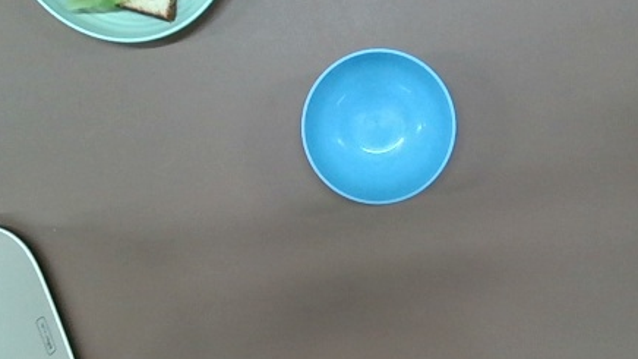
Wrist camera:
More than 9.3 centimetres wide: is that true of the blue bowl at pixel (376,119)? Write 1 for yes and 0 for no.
1

